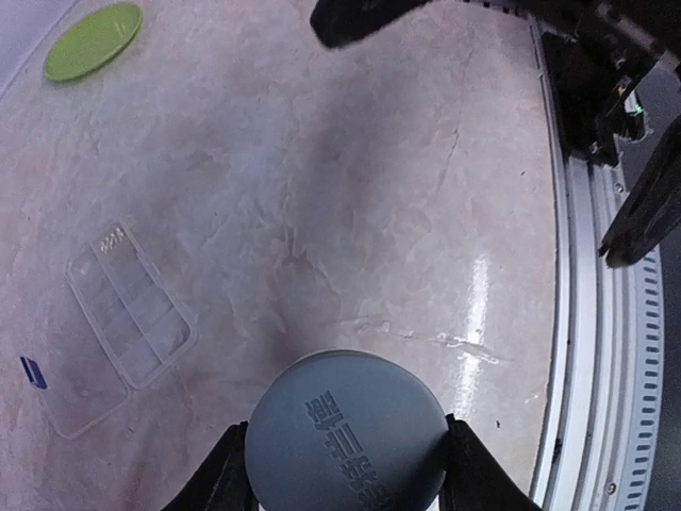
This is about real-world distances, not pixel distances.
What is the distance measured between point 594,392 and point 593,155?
8.73 inches

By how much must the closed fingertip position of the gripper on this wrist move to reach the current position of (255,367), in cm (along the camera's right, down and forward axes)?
(-6.0, 2.6, 15.3)

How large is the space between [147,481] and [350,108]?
13.84 inches

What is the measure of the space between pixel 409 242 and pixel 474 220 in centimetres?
5.8

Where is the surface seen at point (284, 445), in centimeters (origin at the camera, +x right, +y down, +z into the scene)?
(-1.4, 4.5, 8.2)

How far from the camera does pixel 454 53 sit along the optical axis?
1.166 ft

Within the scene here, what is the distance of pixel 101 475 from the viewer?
0.21 metres

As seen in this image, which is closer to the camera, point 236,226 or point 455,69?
point 236,226

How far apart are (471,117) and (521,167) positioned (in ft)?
0.22

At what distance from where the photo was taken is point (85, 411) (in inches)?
9.04

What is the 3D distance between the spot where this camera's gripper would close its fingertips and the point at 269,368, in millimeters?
164

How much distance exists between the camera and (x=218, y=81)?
0.34 m

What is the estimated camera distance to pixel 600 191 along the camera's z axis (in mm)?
300

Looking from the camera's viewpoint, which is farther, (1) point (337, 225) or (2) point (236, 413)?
(1) point (337, 225)

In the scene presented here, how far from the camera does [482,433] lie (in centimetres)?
23.3

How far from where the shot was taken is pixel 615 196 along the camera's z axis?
11.70 inches

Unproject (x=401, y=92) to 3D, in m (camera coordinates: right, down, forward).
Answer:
(0.057, -0.156, 0.332)

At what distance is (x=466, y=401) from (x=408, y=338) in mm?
63

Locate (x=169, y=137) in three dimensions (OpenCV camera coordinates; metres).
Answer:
(-0.159, -0.109, 0.312)

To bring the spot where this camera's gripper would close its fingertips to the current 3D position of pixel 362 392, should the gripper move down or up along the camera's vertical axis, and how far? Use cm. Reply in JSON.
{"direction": "up", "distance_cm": 1.8}

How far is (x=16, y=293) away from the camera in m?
0.26

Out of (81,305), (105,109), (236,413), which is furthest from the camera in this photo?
(105,109)

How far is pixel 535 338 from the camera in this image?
25.6 cm

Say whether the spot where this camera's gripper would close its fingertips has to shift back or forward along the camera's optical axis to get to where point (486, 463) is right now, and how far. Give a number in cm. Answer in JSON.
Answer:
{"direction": "back", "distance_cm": 2.6}

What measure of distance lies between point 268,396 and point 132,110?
1.181ft

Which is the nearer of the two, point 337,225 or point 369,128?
point 337,225

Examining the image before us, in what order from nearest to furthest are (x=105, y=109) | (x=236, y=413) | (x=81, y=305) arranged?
(x=236, y=413), (x=81, y=305), (x=105, y=109)
